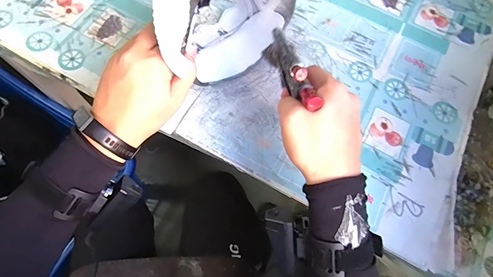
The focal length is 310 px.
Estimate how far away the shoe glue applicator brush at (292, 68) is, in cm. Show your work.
Opposite edges: (272, 30), (320, 108)
Actual size across the line of sight: about 8.9 cm
Size in the image = sqrt((320 - 272)^2 + (108 - 30)^2) = 92 px
Distance = focal length * actual size / size in the image = 310 * 8.9 / 92 = 30.0 cm
